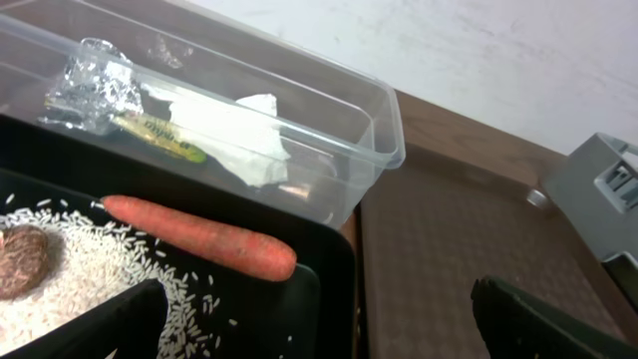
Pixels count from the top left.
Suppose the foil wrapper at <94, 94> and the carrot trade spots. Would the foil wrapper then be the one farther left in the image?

No

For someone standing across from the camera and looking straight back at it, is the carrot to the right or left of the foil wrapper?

Left

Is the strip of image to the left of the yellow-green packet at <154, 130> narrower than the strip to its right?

Yes

